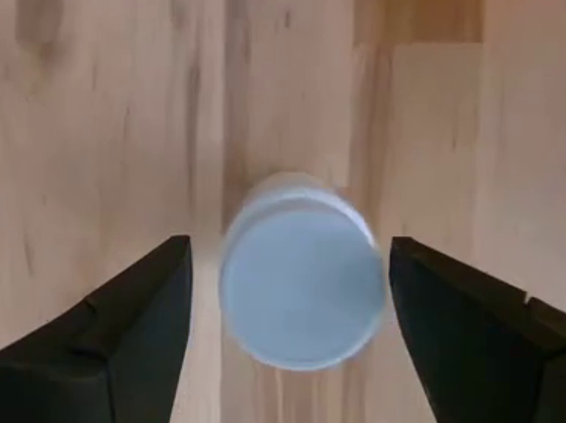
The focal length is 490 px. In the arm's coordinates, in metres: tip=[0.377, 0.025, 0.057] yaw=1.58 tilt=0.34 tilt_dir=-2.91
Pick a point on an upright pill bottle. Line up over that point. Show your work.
Upright pill bottle: at (301, 276)
Spot straight below the gripper: (298, 254)
Gap right in the image ≈ 0.001 m
Gap up in the image ≈ -0.004 m
Image right, in the arm's axes = (cos(yaw), sin(yaw)) = (cos(1.58), sin(1.58)) = (-0.009, 1.000)
Image up, in the arm's axes = (-sin(yaw), cos(yaw)) = (-1.000, -0.009)
Move = gap right * image right + gap up * image up = 0.001 * (-0.009, 1.000) + (-0.004) * (-1.000, -0.009) = (0.004, 0.001) m
Target = tip + move = (0.377, 0.025) + (0.004, 0.001) = (0.381, 0.026) m
Length of the move = sqrt(0.004^2 + 0.001^2) = 0.004 m
Lined up before the move (within 0.02 m)? 0.004 < 0.02, so yes
